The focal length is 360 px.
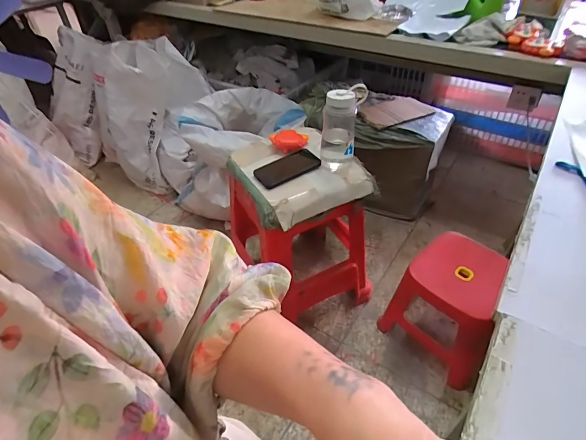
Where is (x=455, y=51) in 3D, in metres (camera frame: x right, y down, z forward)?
(0.462, -0.479, 1.031)

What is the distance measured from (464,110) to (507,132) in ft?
0.75

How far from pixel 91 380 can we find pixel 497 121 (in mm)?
1970

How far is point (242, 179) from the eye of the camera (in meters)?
0.97

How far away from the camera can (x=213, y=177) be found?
1.42 metres

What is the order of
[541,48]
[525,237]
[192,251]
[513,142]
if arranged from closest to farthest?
[192,251] < [525,237] < [541,48] < [513,142]

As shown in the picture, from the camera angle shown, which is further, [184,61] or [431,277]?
[184,61]

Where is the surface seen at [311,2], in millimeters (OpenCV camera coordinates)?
(73, -836, 1393)

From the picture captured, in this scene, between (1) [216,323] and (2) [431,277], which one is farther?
(2) [431,277]

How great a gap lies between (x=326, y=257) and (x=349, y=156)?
557 mm

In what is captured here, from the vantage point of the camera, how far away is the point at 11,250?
17.0cm

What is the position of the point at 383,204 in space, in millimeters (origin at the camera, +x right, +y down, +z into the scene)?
(390, -68, 1557)

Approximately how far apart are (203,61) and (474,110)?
4.459 ft

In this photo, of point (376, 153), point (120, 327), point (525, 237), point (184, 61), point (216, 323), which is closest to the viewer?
point (120, 327)

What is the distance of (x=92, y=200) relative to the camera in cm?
24.0

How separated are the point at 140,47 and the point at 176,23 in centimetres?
28.6

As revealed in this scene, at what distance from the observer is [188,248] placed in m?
0.32

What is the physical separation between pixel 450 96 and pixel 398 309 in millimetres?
1311

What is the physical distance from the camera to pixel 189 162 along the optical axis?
1.64 metres

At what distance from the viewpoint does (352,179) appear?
93.6 centimetres

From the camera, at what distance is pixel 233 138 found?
1404 mm

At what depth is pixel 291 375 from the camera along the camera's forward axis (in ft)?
0.75
